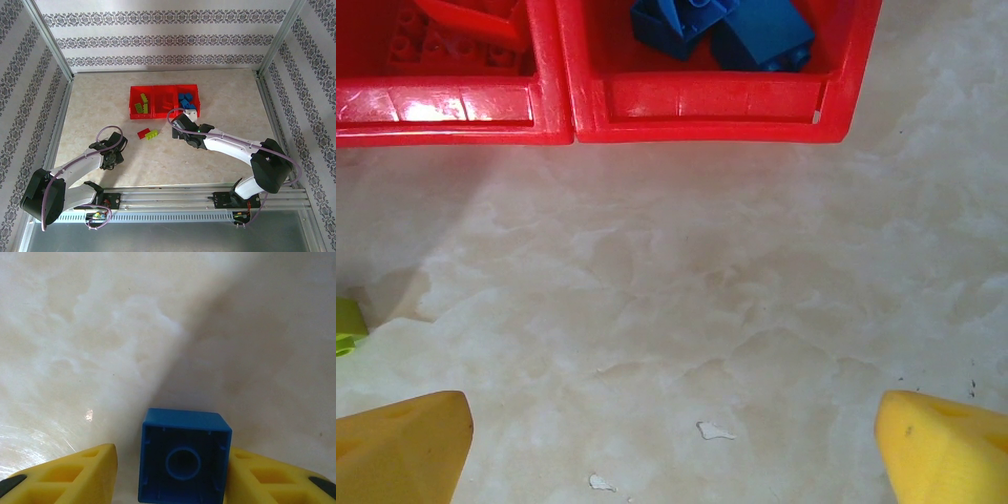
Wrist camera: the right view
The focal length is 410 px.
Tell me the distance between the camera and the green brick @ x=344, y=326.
0.179 meters
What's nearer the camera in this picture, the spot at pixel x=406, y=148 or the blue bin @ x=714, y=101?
The blue bin @ x=714, y=101
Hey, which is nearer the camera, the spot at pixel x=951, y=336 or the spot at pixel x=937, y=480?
The spot at pixel x=937, y=480
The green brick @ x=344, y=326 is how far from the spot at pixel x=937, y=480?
0.219 meters
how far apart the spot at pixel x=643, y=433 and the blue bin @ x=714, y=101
0.146 meters
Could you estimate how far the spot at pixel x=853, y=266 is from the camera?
0.197 meters
